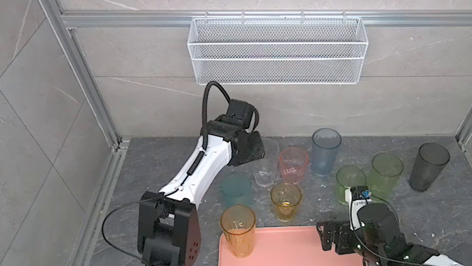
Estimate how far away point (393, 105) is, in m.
1.181
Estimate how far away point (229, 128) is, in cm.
75.2
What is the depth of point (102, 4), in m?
0.919
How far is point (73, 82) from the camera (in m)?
1.055
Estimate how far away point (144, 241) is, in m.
0.621
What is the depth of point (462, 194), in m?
1.094
